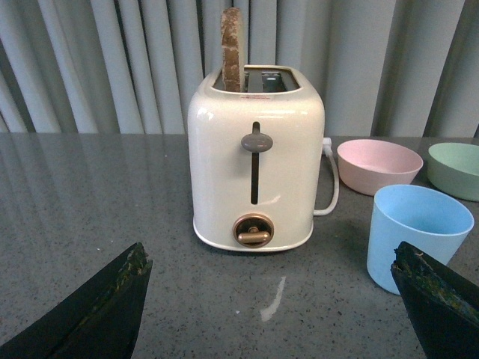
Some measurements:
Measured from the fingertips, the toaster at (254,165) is 0.153 m away.
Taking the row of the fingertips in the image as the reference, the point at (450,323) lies below it.
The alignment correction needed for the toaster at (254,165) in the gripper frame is 0.004 m to the right and 0.043 m down.
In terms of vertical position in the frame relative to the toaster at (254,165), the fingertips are further down.
